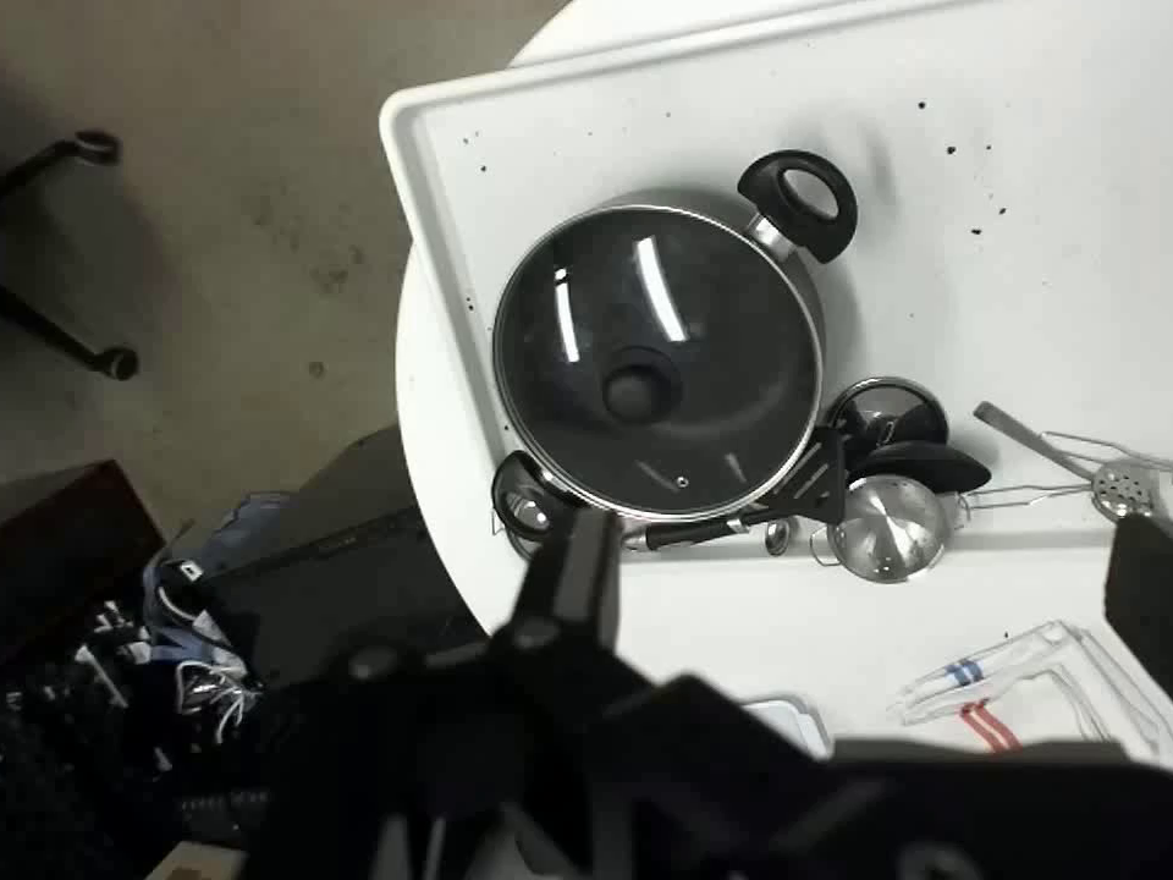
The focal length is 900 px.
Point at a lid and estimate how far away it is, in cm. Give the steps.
Location: (712, 330)
Opposite edges: (492, 333), (820, 393)
Size in the image = √((820 − 492)² + (393 − 333)²) = 333 px
Physical size ≈ 25.1 cm
Depth = focal length × physical size ÷ size in the image = 900 × 25.1 ÷ 333 = 67.8 cm
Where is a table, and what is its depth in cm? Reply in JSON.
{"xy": [752, 634], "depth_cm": 88.9}
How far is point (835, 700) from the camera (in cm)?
90.5
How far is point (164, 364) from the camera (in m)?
1.791
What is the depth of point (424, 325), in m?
0.811
